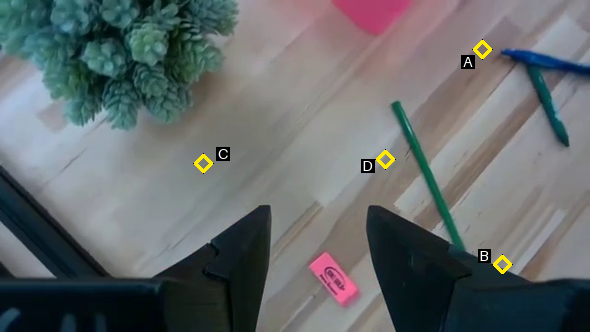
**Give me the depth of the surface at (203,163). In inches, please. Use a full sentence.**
The z-distance from the camera to the surface at (203,163) is 10.8 inches.

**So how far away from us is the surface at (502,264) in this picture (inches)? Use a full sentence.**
The surface at (502,264) has a depth from the camera of 11.1 inches.

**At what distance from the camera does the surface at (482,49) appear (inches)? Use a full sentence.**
The range from the camera to the surface at (482,49) is 11.9 inches.

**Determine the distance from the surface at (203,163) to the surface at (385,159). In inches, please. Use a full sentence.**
A straight line from the surface at (203,163) to the surface at (385,159) would be 6.7 inches long.

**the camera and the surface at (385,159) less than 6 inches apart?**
No

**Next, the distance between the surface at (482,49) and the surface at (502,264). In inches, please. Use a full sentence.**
The 3D distance between the surface at (482,49) and the surface at (502,264) comes to 8.4 inches.

